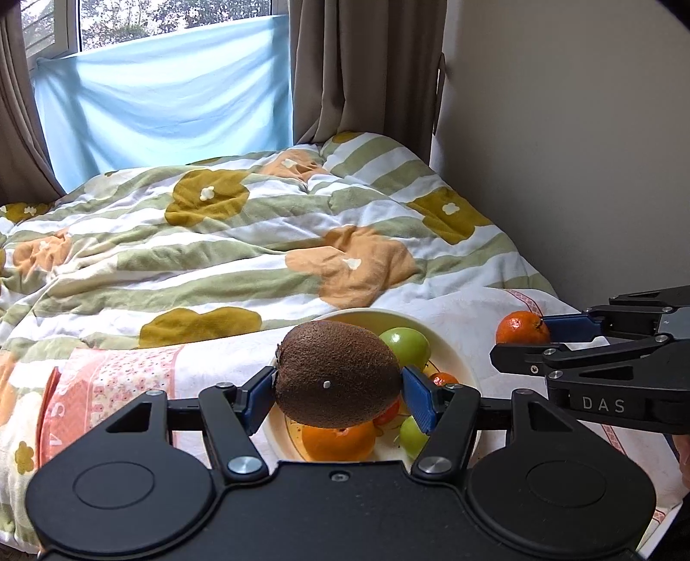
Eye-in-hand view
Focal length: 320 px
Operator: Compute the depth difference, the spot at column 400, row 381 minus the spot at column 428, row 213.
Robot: -73.3 cm
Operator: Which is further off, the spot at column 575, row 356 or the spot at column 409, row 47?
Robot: The spot at column 409, row 47
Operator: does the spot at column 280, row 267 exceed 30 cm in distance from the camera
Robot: Yep
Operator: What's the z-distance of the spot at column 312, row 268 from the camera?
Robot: 66.9 cm
